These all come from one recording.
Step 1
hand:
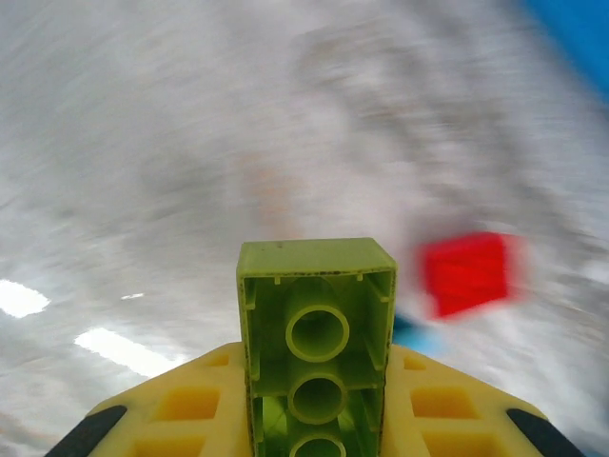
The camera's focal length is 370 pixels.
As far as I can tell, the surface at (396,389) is 6.7 cm from the camera.
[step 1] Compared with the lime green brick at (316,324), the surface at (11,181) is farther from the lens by 6.1 cm.
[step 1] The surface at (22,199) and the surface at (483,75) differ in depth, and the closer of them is the surface at (22,199).
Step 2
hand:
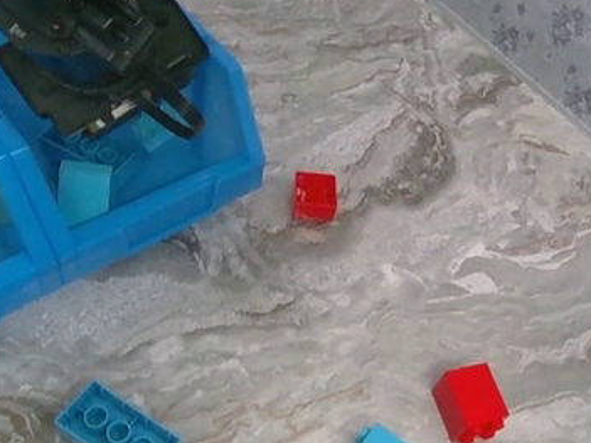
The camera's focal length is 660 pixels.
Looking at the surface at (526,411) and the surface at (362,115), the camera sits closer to the surface at (526,411).
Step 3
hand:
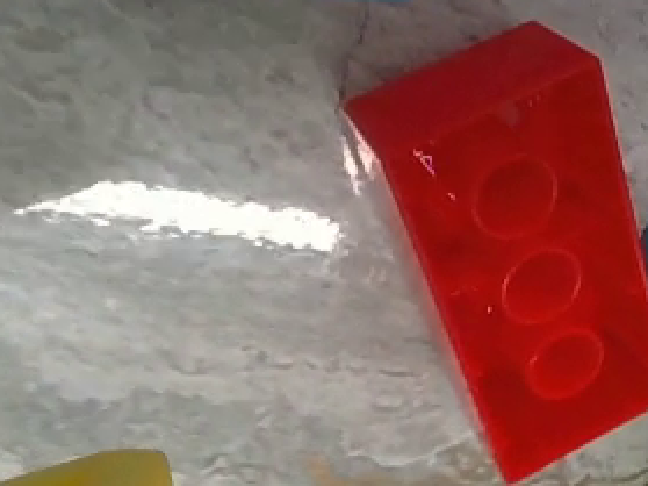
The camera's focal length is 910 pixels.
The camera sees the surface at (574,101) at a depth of 11.6 cm.
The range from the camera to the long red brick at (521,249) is 12.7 cm.
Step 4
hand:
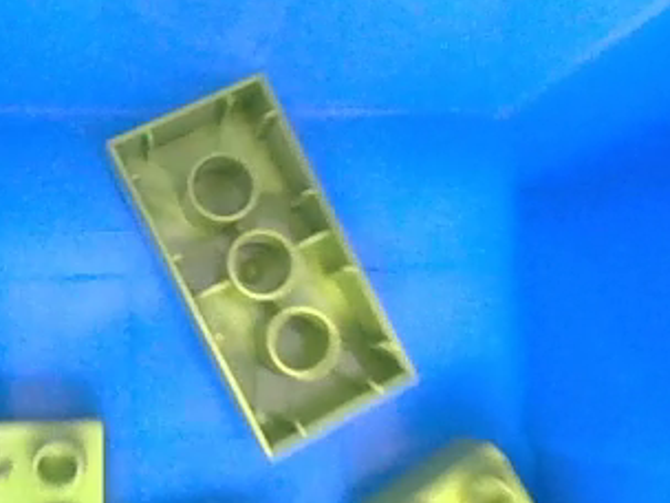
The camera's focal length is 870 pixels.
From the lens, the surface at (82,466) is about 15.5 cm away.
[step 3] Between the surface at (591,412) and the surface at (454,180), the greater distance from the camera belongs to the surface at (591,412).
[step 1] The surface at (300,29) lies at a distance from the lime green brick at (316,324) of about 13.4 cm.
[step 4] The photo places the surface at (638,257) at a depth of 15.9 cm.
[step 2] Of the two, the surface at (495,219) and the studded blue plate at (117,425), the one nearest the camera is the studded blue plate at (117,425).
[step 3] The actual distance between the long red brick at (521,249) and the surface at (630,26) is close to 4.3 cm.
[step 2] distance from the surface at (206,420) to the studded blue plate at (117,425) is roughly 5.4 cm
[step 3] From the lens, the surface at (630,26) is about 13.8 cm away.
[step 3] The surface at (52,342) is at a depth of 14.0 cm.
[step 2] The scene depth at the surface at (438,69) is 65.1 cm.
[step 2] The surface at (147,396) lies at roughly 41.7 cm from the camera.
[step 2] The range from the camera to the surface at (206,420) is 41.1 cm.
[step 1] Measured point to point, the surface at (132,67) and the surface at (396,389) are 14.3 cm apart.
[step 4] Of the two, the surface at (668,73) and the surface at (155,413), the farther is the surface at (155,413).
